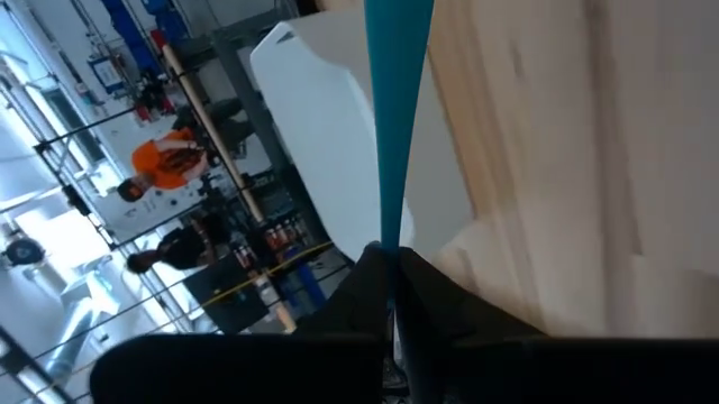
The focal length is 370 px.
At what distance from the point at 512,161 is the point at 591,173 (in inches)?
1.91

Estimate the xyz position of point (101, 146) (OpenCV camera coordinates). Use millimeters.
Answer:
(-2042, -463, 2824)

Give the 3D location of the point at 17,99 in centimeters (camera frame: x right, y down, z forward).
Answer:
(-252.6, -77.9, 264.1)

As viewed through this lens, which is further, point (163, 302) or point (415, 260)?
point (163, 302)

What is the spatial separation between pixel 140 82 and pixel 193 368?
11.785 ft

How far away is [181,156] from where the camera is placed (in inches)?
111.69

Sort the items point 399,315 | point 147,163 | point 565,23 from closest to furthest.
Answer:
1. point 399,315
2. point 565,23
3. point 147,163

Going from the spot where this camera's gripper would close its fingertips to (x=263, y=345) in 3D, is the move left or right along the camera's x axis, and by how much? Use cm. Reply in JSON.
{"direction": "left", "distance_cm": 1.9}

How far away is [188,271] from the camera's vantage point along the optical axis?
9.356 ft

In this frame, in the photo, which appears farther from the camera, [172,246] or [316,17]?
[172,246]

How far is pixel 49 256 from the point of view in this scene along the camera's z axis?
8.927 ft

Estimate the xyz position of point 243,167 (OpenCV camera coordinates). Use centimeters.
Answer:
(-91.7, -29.1, 280.6)

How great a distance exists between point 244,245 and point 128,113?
139.9cm

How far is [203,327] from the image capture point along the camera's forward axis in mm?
2935

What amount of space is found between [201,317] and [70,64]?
2.26 meters

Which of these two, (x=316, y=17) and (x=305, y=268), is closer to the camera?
(x=316, y=17)

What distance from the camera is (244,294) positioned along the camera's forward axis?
9.605ft

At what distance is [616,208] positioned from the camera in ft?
0.58

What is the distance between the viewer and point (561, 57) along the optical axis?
0.542ft

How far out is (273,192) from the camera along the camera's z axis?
287.7cm

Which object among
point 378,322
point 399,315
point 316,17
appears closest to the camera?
point 378,322

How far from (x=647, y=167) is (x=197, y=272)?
3076 mm

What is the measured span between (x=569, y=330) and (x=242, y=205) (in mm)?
2903

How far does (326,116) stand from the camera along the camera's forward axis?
0.34 metres

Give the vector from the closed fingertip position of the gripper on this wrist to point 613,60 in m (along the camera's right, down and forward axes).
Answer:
(0.093, -0.079, 0.037)

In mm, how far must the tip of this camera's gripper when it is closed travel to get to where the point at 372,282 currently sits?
30

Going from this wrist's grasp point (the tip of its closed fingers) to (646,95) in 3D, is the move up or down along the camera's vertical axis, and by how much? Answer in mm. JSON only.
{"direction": "up", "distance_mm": 63}
